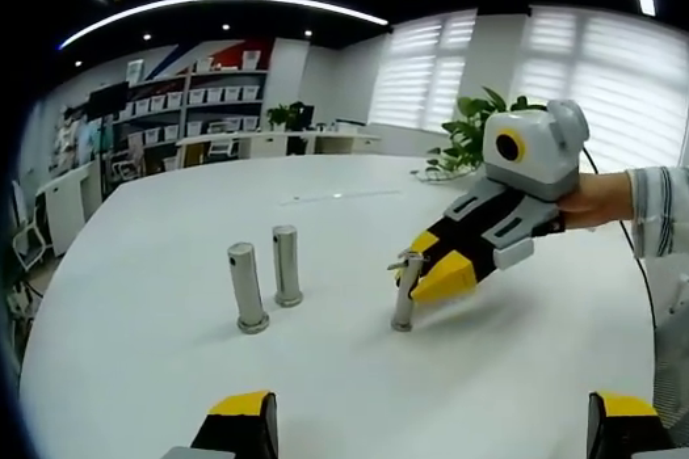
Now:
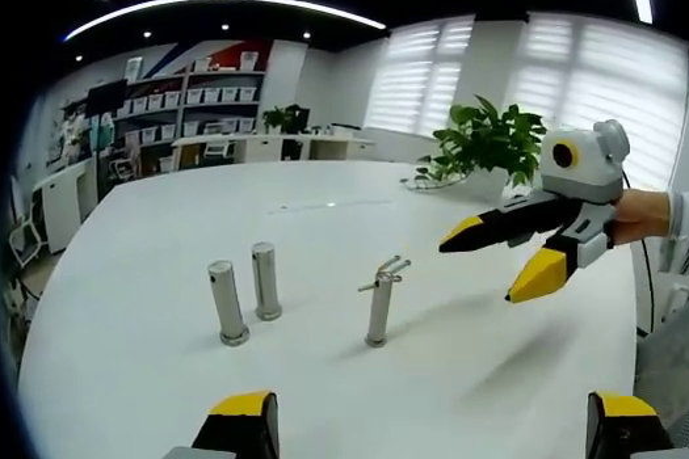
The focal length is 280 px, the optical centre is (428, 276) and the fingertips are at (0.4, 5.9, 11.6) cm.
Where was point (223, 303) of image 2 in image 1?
[243, 288]
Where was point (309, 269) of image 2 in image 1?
[327, 255]
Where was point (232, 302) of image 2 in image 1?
[252, 287]
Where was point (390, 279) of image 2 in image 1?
[420, 259]
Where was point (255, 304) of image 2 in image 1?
[274, 291]
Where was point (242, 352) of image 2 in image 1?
[261, 340]
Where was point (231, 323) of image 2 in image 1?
[250, 309]
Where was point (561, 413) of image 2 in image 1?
[570, 405]
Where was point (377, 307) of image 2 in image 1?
[404, 289]
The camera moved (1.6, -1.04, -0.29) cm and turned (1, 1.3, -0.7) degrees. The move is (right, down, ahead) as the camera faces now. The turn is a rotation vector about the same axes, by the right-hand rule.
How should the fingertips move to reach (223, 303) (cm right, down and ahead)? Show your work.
Same point in image 1: (243, 288)
Lens distortion: too large to triangulate
Estimated depth ≈ 16.2 cm
Right of the camera ≈ -14.8 cm
Down from the camera ≈ 2.0 cm
From the fingertips = (right, down, depth) - fingertips = (-14.8, 2.0, 16.2) - (0.4, 5.9, 11.6) = (-15.2, -3.9, 4.6) cm
Between the fingers? no
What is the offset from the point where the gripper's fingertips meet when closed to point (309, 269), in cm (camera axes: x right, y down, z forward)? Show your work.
Same point in image 1: (327, 255)
Lens distortion: too large to triangulate
Estimated depth ≈ 29.9 cm
Right of the camera ≈ -13.6 cm
Down from the camera ≈ -0.7 cm
From the fingertips = (right, down, depth) - fingertips = (-13.6, -0.7, 29.9) - (0.4, 5.9, 11.6) = (-14.0, -6.6, 18.3) cm
Between the fingers? no
